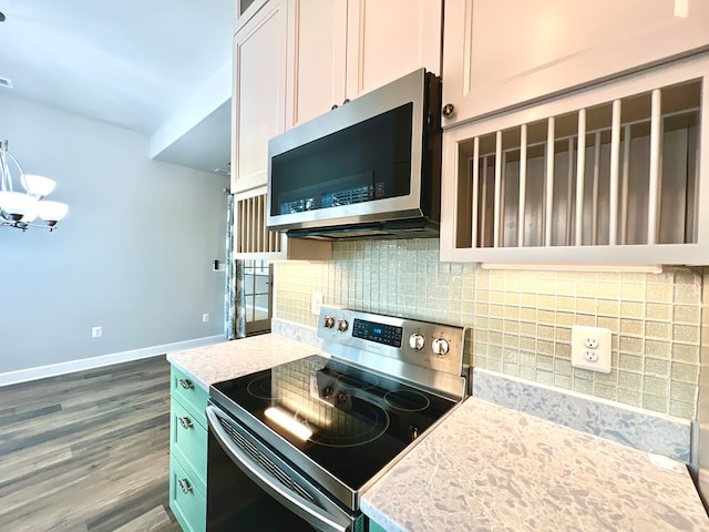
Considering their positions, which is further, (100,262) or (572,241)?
(100,262)

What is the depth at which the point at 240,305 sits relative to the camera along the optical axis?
13.5 feet

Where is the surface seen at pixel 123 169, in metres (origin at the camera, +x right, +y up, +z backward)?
(-2.74, 1.15, -3.59)

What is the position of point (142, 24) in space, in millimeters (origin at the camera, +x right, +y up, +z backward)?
(-1390, 1579, -1979)

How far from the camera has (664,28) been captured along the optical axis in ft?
1.72

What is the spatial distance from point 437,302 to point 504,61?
0.75m

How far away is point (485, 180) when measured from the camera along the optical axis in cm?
92

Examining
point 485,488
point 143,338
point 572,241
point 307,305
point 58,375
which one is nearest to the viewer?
point 485,488

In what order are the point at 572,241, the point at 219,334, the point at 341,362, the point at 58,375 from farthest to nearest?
the point at 219,334, the point at 58,375, the point at 341,362, the point at 572,241

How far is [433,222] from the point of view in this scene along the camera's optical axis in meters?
0.84

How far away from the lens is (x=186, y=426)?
1.24 meters

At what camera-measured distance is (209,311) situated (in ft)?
14.6

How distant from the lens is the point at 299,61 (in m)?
1.21

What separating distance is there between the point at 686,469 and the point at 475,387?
0.48 m

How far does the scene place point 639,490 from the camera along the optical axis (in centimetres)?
60

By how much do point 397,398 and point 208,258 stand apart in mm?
4077

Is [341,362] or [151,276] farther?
[151,276]

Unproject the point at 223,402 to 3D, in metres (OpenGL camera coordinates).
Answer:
(-0.43, -0.45, -1.00)

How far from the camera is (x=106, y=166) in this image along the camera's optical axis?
3469mm

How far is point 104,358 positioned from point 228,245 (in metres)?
1.92

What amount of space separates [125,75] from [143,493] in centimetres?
305

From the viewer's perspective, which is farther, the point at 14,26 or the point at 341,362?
the point at 14,26

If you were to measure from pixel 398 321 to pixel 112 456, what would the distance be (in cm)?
219
